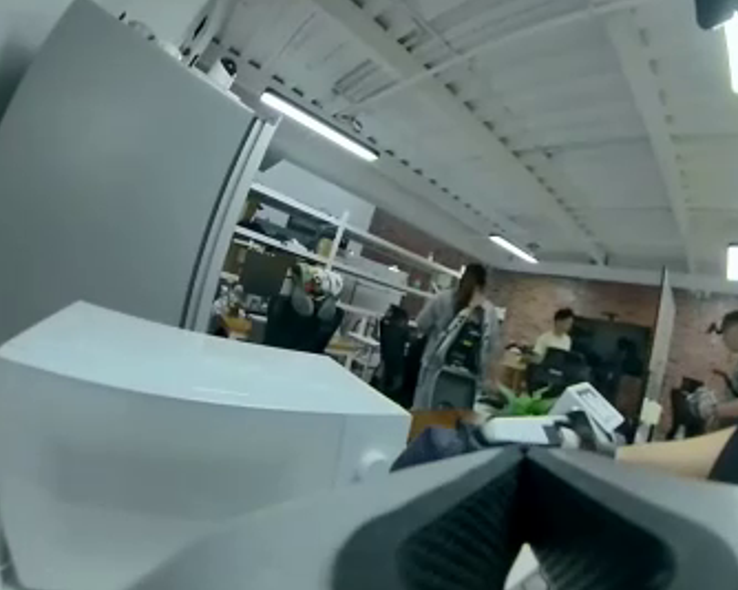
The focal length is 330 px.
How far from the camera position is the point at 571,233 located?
11.146 ft

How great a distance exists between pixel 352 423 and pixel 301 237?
3.559 m

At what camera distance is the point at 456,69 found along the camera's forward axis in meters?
2.120

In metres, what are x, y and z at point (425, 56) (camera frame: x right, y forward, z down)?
(0.280, 2.117, -1.718)

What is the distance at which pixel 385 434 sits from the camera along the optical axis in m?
0.422

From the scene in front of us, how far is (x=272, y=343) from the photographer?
2.283 m

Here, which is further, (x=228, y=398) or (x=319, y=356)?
(x=319, y=356)

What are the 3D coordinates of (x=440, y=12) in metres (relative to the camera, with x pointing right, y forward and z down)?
(0.290, 1.683, -1.742)

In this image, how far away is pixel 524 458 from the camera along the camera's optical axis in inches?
3.56

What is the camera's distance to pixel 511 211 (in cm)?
390.3

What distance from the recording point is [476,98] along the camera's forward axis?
2339mm

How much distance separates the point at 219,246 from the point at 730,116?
2.724 meters

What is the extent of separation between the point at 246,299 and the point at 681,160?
3.742m

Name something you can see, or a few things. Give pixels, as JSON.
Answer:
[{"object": "microwave", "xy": [162, 436]}]

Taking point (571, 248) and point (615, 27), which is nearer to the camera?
point (615, 27)

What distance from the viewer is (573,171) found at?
2.626 metres

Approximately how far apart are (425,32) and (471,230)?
276.0 cm

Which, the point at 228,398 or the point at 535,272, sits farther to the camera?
the point at 535,272
